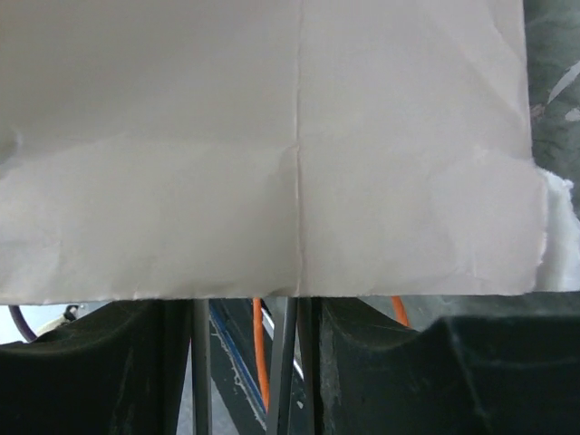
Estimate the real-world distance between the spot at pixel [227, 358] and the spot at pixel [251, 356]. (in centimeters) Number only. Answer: 3
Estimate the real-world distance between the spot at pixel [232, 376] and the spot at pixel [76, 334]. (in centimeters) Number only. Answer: 26
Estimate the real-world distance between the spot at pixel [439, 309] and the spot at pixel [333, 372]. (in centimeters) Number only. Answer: 12
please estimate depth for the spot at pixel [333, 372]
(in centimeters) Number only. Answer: 7
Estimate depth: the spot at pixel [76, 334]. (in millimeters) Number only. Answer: 74
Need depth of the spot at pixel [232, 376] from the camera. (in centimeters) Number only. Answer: 31
